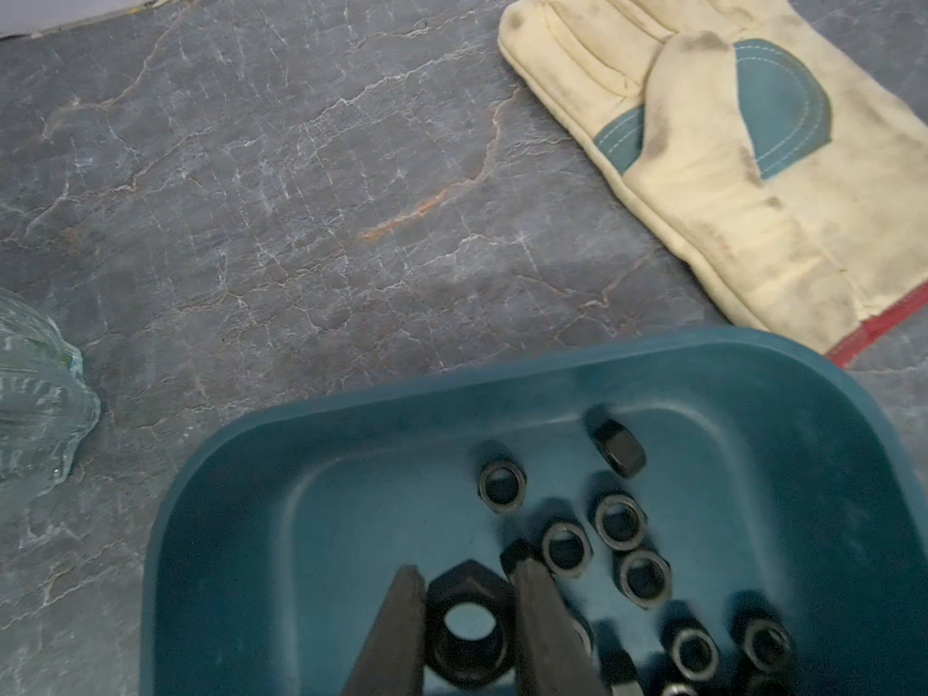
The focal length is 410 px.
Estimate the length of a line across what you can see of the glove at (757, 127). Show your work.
True size ≈ 13.5 cm
Opposite edges: (654, 233), (835, 49)
Apparent size = sqrt((835 - 654)^2 + (233 - 49)^2) = 258 px
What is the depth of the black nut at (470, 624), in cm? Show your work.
True size ≈ 1.6 cm
Opposite edges: (425, 624), (513, 624)
Apparent size = 513 - 425 = 88 px
Distance = focal length * true size / apparent size = 410 * 1.6 / 88 = 7.5 cm
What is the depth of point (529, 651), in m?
0.069
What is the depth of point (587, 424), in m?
0.192
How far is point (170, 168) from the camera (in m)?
0.252
